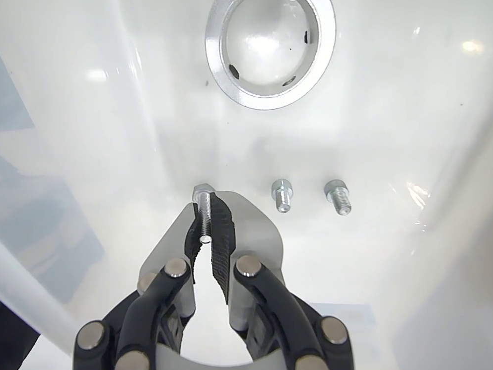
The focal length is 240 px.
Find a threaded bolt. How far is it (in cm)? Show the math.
Location: (335, 190)
Endpoints: (330, 180), (347, 214)
Apparent size = √((347 - 330)² + (214 - 180)²) = 38 px
Physical size ≈ 2.2 cm
Depth = focal length × physical size / apparent size = 240 × 2.2 / 38 = 13.9 cm
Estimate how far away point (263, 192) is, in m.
0.151
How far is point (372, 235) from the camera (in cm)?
16.4
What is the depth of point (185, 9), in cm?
9.6
